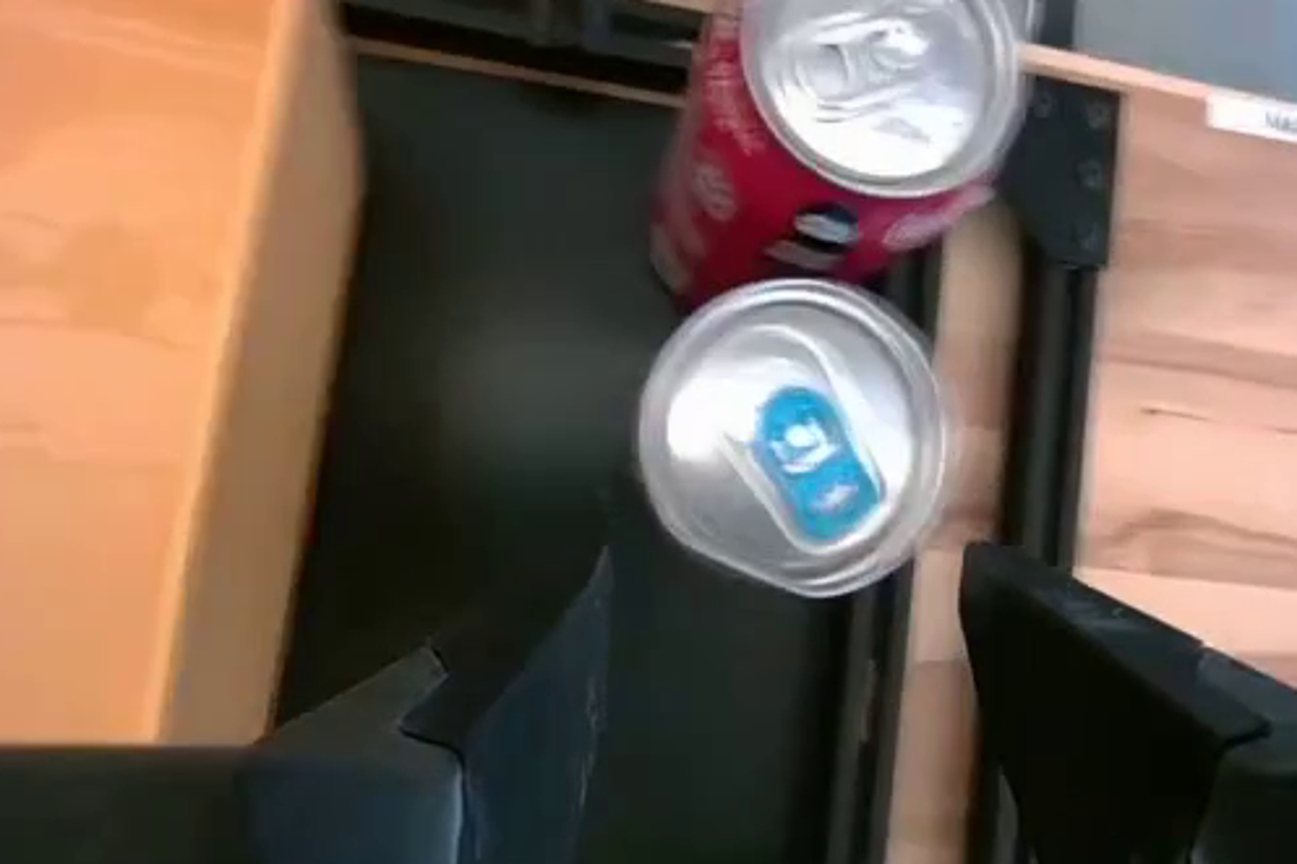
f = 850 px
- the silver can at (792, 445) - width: 6 cm
